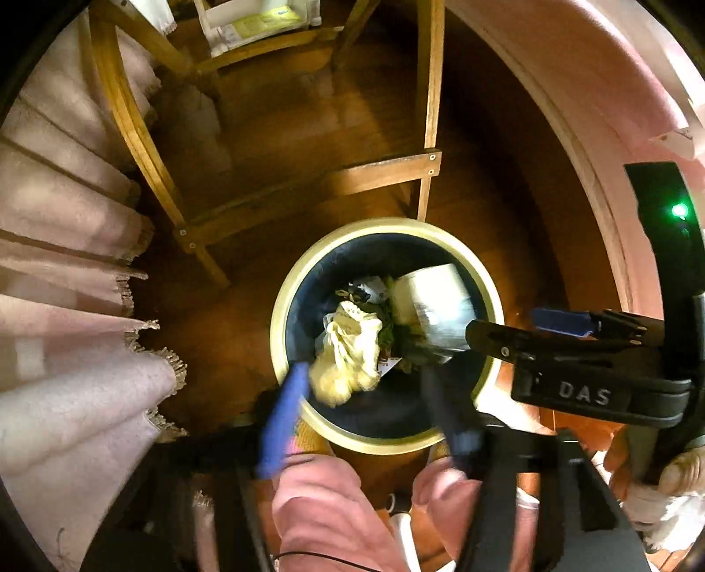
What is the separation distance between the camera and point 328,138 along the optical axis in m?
0.499

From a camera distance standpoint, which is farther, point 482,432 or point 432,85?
point 432,85

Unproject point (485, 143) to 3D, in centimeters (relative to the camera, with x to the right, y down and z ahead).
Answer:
(26.9, -34.2, 48.8)

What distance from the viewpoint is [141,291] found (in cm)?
42.0

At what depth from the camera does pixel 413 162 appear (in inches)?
13.94

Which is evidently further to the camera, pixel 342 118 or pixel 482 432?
pixel 342 118

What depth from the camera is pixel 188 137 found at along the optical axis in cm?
47.0

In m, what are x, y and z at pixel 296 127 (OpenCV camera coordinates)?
(-0.146, -0.370, 0.494)

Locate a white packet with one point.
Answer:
(434,303)

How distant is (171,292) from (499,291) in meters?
0.658

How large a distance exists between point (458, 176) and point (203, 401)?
68.8 cm

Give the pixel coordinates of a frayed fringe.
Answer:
(126, 295)

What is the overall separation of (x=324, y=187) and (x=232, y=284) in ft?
0.805

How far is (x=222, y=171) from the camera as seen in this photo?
1.570 feet

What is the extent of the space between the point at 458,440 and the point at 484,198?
0.565 m

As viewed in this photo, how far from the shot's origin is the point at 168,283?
1.428 ft

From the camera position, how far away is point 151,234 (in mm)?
403

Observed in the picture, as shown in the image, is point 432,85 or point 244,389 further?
point 244,389

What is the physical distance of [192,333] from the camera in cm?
43.8

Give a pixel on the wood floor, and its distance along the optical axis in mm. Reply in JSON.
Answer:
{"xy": [507, 198], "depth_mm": 517}
